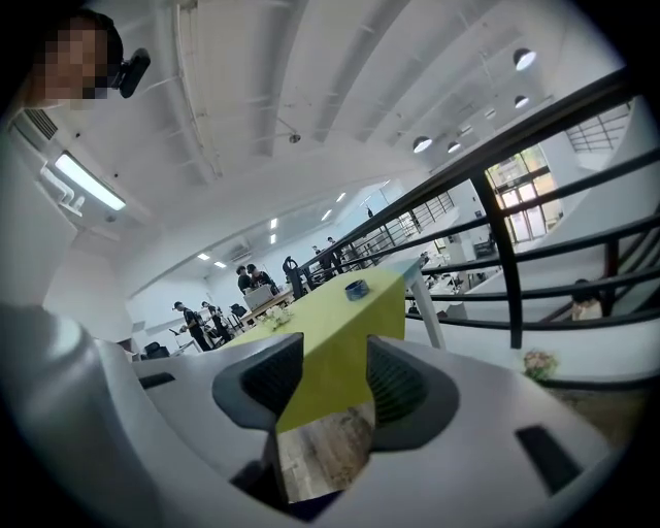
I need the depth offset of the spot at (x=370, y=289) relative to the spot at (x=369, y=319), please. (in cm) 12.0
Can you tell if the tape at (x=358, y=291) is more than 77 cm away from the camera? no
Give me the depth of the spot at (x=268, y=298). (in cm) 232.6
